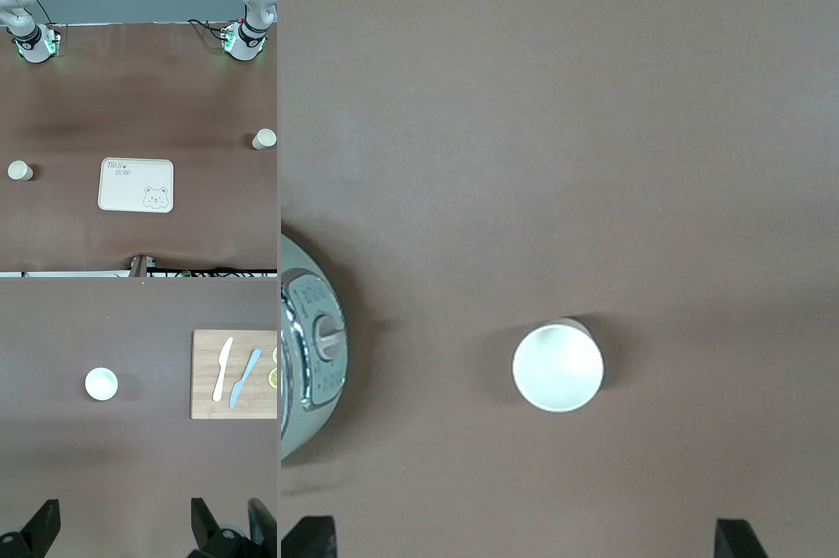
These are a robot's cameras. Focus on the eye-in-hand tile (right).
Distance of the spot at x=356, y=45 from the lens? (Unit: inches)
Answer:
23.8
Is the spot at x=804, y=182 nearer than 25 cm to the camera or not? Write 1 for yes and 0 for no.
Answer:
0
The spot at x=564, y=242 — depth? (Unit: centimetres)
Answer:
61.6
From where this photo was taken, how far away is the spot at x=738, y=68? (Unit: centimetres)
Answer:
58.6
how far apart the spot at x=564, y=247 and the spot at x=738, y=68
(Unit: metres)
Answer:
0.226
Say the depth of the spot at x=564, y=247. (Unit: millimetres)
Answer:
617
